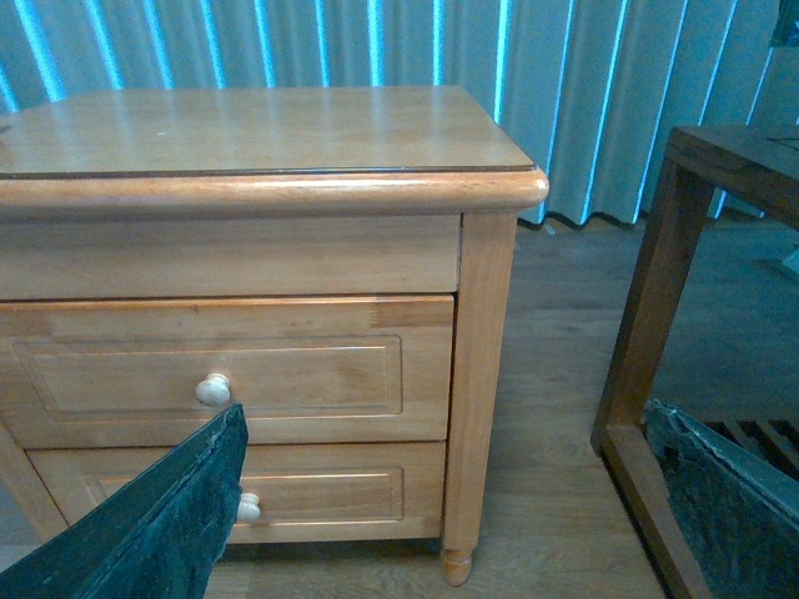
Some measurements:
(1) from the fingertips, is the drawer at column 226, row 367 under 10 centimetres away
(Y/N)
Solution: N
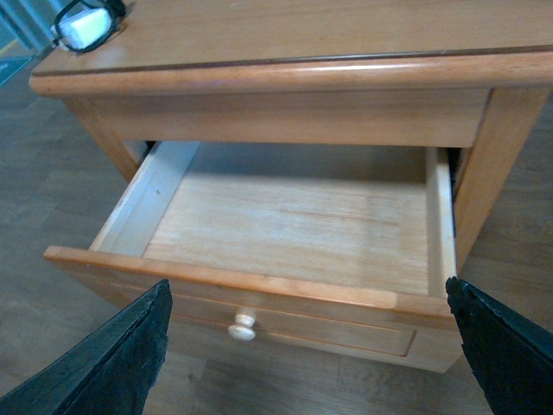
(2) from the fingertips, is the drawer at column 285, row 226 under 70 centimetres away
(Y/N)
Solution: Y
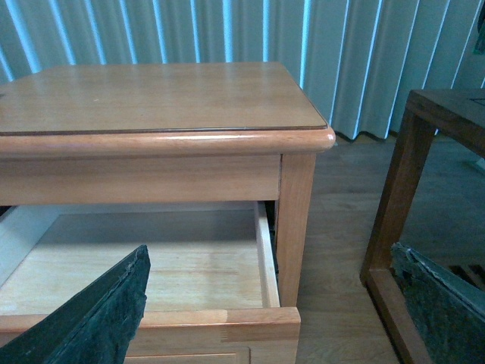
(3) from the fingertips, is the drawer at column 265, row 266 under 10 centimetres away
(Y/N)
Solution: N
